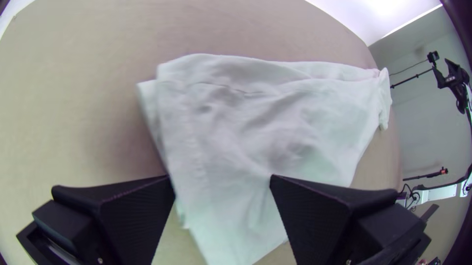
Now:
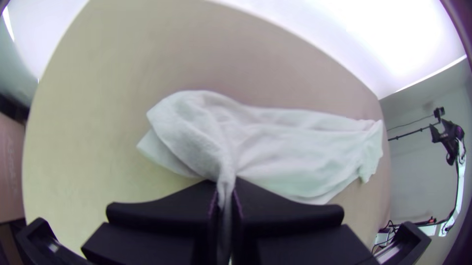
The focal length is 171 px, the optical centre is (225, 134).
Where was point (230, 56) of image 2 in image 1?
[120, 20]
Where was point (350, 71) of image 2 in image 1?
[328, 14]
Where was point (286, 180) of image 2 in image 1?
[227, 195]
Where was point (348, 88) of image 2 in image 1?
[329, 31]
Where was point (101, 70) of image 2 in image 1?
out of view
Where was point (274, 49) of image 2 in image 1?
out of view
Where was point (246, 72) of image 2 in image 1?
[142, 32]
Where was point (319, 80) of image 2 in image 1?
[282, 20]
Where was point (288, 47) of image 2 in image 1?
out of view
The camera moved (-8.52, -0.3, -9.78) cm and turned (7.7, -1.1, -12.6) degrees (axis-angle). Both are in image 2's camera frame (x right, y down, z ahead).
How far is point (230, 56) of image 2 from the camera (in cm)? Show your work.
Match in image 1: (120, 20)
Lens distortion: too large to triangulate
Depth by eye ≈ 23.3 cm
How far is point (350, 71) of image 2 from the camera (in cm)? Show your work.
Match in image 1: (328, 14)
Lens distortion: too large to triangulate
Depth by eye ≈ 48.1 cm
